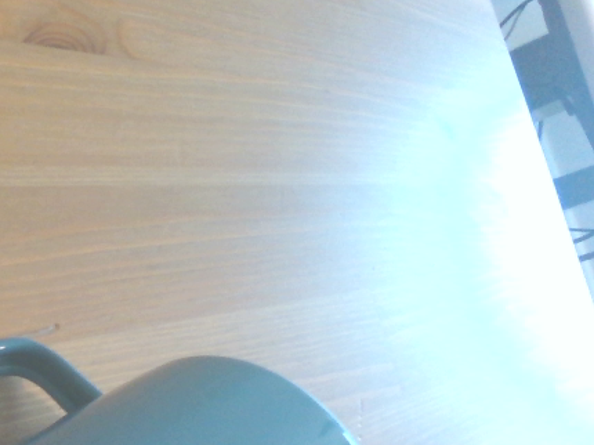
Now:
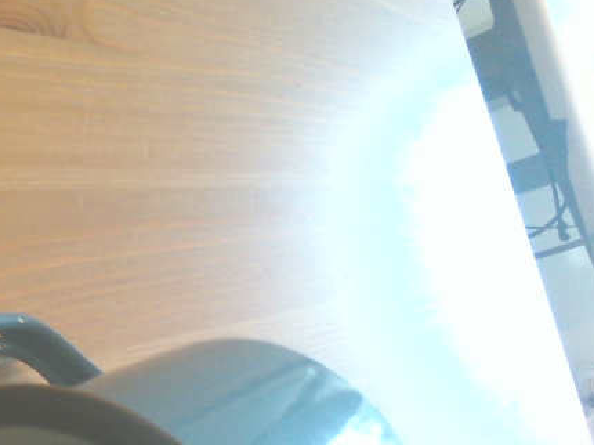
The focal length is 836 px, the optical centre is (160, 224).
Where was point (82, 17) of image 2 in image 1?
[119, 35]
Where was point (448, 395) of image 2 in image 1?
[479, 386]
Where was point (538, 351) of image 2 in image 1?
[581, 350]
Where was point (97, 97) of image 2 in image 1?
[132, 105]
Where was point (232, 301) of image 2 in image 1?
[258, 289]
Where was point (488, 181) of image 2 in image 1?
[531, 184]
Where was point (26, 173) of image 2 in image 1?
[67, 171]
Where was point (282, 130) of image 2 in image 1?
[311, 134]
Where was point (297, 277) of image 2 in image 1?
[323, 269]
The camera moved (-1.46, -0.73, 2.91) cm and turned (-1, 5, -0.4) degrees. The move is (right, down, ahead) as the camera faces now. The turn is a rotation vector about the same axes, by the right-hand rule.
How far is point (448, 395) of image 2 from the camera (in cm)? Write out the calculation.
In image 1: (479, 386)
Lens distortion: small
Corrected for the turn = (479, 386) rotated by (1, -5, 0.4) degrees = (396, 368)
Parallax in x = 396 − 448 = -52 px
Pixels from centre = 396 − 160 = 236 px
Depth = (focal length × move right − pixels from centre × move ahead) / parallax = (836 × (-1.46) − 236 × 2.91) / (-52) = (-1220.56 − 686.76) / (-52) = -1907.32 / (-52) = 36.7 cm
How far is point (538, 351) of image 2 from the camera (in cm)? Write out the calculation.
In image 1: (581, 350)
Lens distortion: small
Corrected for the turn = (581, 350) rotated by (1, -5, 0.4) degrees = (492, 333)
Parallax in x = 492 − 538 = -46 px
Pixels from centre = 492 − 160 = 332 px
Depth = (focal length × move right − pixels from centre × move ahead) / parallax = (836 × (-1.46) − 332 × 2.91) / (-46) = (-1220.56 − 966.12) / (-46) = -2186.68 / (-46) = 47.5 cm
